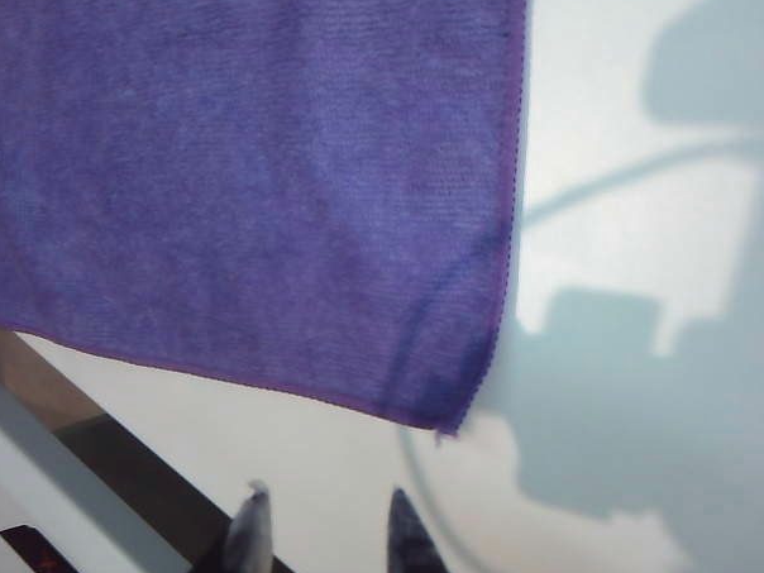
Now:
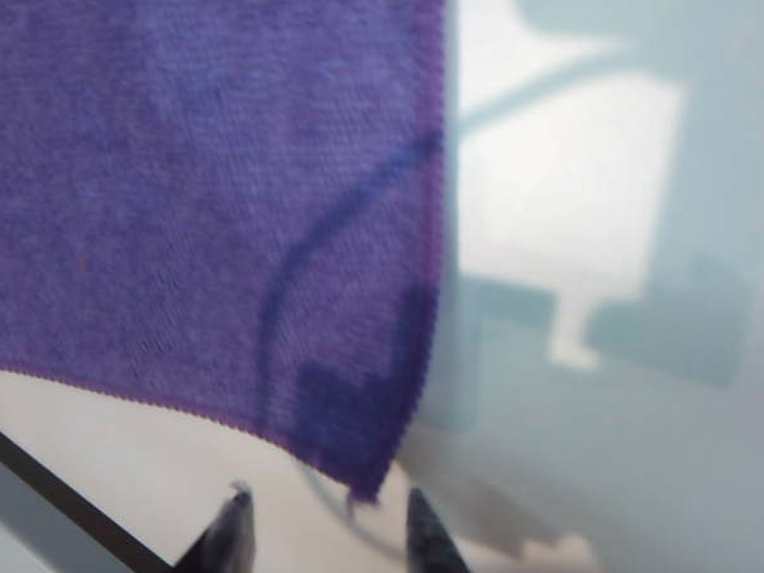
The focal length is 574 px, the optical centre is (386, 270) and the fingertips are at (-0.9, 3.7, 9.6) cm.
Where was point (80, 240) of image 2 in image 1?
[233, 261]
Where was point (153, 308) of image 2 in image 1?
[284, 311]
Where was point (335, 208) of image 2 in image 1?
[434, 237]
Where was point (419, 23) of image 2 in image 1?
[504, 121]
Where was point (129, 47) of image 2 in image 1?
[303, 129]
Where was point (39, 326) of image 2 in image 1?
[182, 329]
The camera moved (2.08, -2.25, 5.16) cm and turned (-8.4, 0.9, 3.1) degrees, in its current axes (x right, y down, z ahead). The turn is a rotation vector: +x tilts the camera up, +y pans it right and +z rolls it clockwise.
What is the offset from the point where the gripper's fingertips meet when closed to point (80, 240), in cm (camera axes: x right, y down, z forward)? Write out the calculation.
Match in image 1: (233, 261)
Lens distortion: small
With the camera's turn undone = (233, 261) rotated by (8.4, -0.9, -3.1) degrees = (219, 185)
Disparity in x = 219 - 80 = 139 px
Pixels from centre = 219 - 386 = -167 px
Depth = (focal length * move right - pixels from centre * move ahead) / disparity = (574 * 2.08 - (-167) * 5.16) / 139 = (1193.92 - (-861.72)) / 139 = 2055.64 / 139 = 14.8 cm
Right of the camera = (x - centre x) * depth / focal length = (80 - 386) * 14.8 / 574 = -7.9 cm
Down from the camera = (y - centre y) * depth / focal length = (240 - 270) * 14.8 / 574 = -0.8 cm
Offset = (right, down, depth) - fingertips = (-7.9, -0.8, 14.8) - (-0.9, 3.7, 9.6) = (-7.0, -4.5, 5.2) cm
Between the fingers? no
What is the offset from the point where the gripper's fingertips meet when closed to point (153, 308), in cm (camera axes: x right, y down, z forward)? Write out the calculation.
Match in image 1: (284, 311)
Lens distortion: small
With the camera's turn undone = (284, 311) rotated by (8.4, -0.9, -3.1) degrees = (275, 232)
Disparity in x = 275 - 153 = 122 px
Pixels from centre = 275 - 386 = -111 px
Depth = (focal length * move right - pixels from centre * move ahead) / disparity = (574 * 2.08 - (-111) * 5.16) / 122 = (1193.92 - (-572.76)) / 122 = 1766.68 / 122 = 14.5 cm
Right of the camera = (x - centre x) * depth / focal length = (153 - 386) * 14.5 / 574 = -5.9 cm
Down from the camera = (y - centre y) * depth / focal length = (308 - 270) * 14.5 / 574 = 1.0 cm
Offset = (right, down, depth) - fingertips = (-5.9, 1.0, 14.5) - (-0.9, 3.7, 9.6) = (-5.0, -2.7, 4.9) cm
Between the fingers? no
